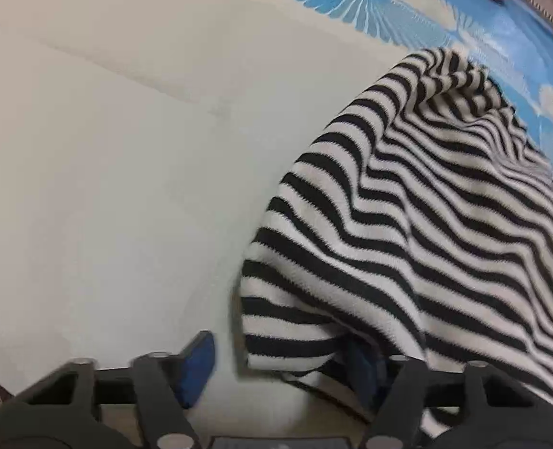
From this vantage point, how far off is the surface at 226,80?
0.229 m
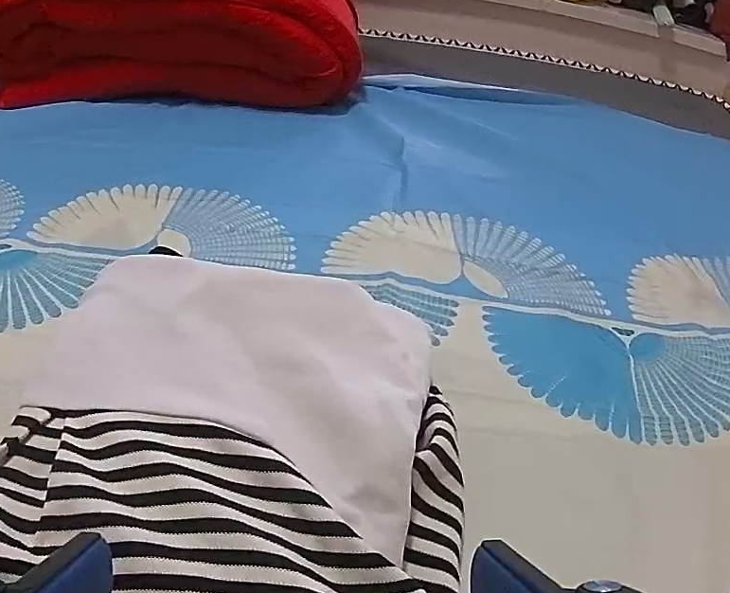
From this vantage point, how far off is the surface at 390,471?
0.372 m
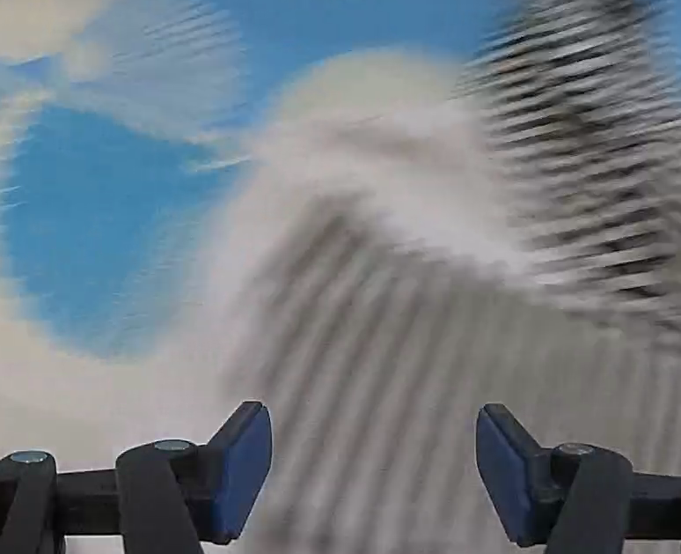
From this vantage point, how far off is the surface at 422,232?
0.366 m
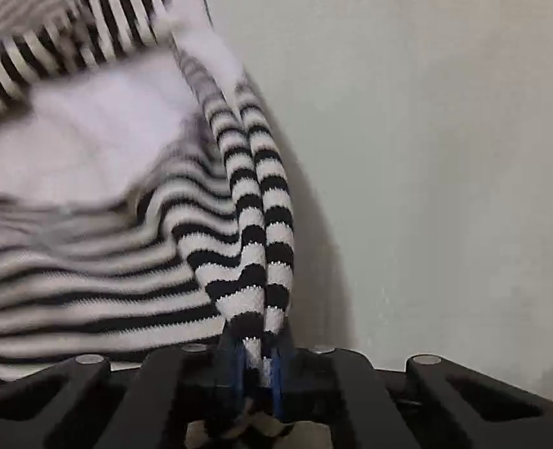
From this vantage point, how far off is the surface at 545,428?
0.061 m
